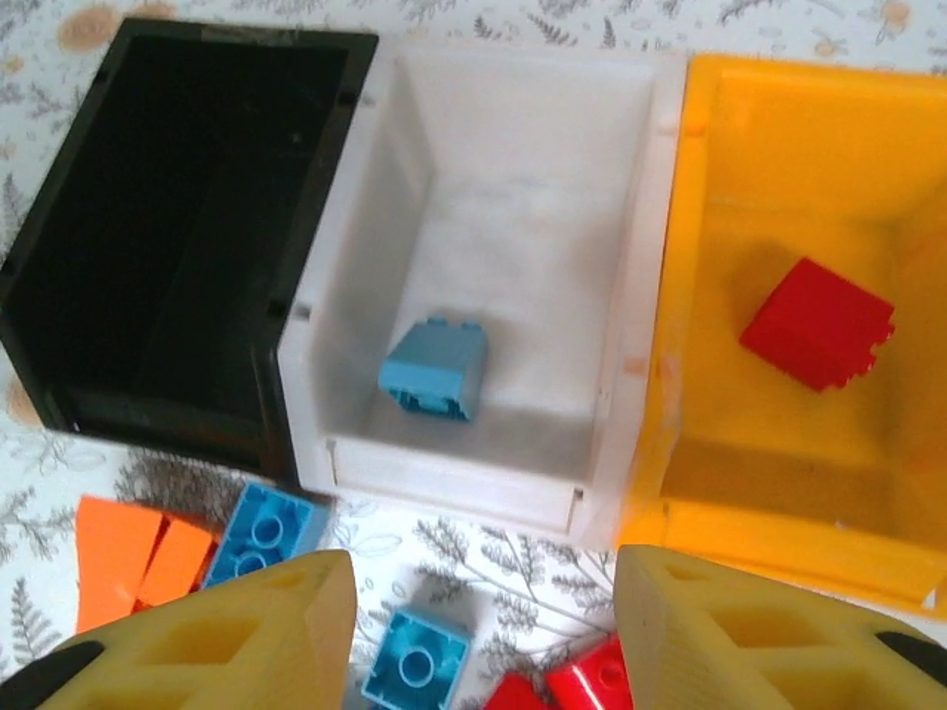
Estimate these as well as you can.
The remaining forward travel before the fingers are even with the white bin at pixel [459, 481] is 10.0 cm.
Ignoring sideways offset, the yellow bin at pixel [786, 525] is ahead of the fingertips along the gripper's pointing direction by 7.7 cm.
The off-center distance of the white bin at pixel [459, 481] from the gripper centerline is 0.7 cm left.
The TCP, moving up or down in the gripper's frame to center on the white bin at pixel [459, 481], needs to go 5.8 cm down.
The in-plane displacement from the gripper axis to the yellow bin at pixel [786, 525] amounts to 10.1 cm right and 5.9 cm down.
